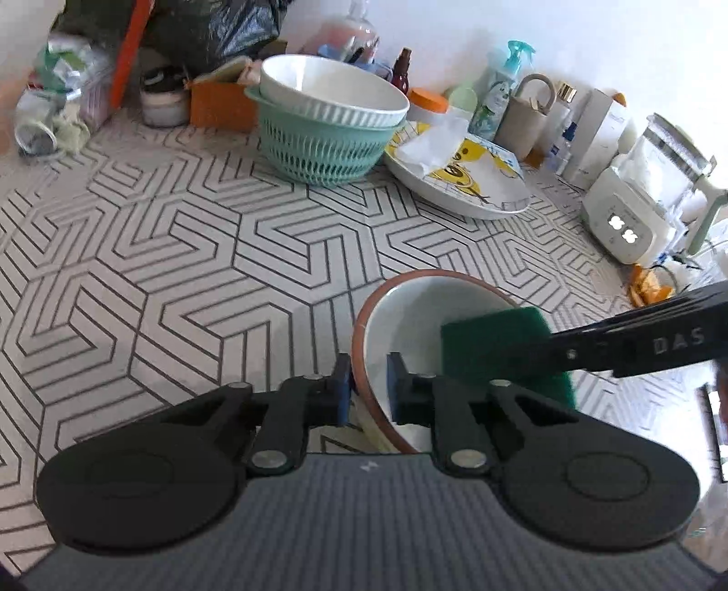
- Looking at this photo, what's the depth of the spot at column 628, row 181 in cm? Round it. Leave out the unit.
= 42
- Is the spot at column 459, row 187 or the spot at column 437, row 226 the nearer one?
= spot at column 437, row 226
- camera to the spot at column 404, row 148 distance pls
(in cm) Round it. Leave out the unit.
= 38
